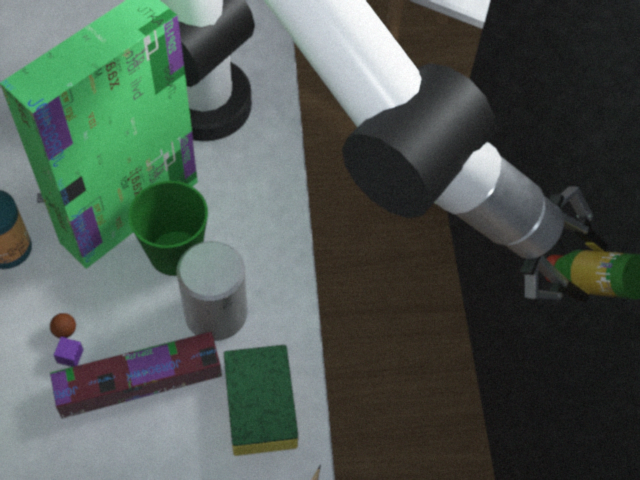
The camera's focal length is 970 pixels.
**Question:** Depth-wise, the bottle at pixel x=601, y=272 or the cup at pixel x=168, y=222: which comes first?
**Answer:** The bottle.

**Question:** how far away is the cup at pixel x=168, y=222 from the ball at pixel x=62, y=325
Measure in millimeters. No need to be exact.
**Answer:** 180mm.

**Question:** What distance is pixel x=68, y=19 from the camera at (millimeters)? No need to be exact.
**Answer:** 1374mm.

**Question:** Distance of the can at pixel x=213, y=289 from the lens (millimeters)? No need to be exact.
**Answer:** 1038mm.

